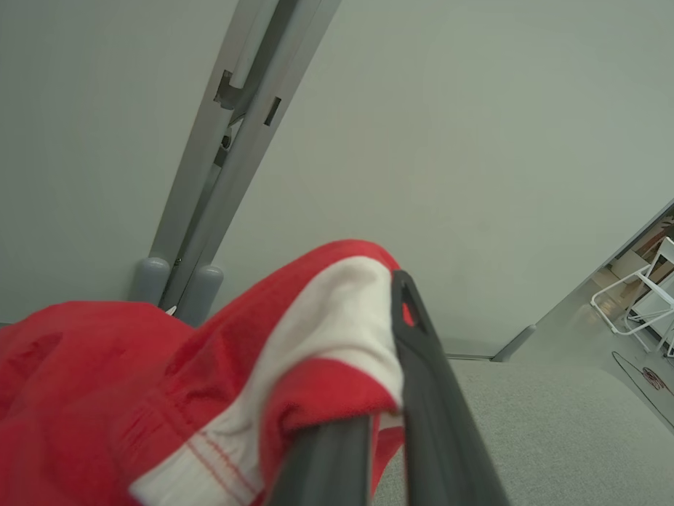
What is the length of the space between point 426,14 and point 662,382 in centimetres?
317.4

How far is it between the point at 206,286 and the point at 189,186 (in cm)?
16.4

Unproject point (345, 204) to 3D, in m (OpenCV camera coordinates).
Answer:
(0.014, -0.072, 0.540)

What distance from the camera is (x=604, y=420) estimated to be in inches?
20.32

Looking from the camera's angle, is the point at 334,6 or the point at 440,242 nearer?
the point at 334,6

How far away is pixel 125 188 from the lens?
437mm

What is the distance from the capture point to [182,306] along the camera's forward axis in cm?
56.7

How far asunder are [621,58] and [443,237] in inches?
15.66

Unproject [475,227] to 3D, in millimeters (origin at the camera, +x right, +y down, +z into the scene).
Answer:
(266, -48, 659)

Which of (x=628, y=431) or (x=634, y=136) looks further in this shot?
(x=634, y=136)

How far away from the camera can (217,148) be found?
439 mm

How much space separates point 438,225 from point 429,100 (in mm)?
234

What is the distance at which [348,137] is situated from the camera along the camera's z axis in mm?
469

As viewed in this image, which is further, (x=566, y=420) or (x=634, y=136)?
(x=634, y=136)

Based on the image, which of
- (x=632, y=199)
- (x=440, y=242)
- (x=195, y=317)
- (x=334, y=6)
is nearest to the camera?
(x=334, y=6)

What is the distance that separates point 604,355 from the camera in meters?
2.157

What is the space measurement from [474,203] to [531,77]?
0.710 feet

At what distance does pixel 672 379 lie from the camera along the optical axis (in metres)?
2.413

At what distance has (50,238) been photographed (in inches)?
17.66

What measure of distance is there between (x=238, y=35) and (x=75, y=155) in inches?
8.46

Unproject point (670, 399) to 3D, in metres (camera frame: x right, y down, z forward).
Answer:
(2.244, 0.992, 2.123)

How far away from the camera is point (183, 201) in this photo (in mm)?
469

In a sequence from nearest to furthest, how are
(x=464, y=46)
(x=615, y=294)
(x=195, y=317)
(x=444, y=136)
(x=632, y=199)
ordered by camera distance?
(x=464, y=46) → (x=444, y=136) → (x=195, y=317) → (x=632, y=199) → (x=615, y=294)
